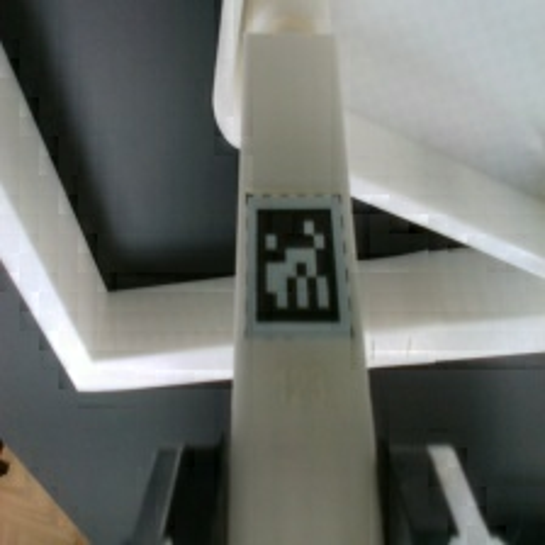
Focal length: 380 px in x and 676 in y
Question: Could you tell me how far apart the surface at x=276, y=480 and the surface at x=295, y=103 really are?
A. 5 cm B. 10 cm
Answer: A. 5 cm

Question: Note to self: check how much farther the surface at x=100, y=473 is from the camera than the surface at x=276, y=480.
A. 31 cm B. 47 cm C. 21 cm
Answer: A. 31 cm

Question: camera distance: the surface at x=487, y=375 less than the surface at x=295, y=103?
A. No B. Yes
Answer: A. No

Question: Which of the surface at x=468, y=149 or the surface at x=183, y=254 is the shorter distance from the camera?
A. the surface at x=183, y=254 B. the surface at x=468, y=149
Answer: B. the surface at x=468, y=149

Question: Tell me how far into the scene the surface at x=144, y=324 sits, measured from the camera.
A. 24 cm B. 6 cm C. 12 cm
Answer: A. 24 cm

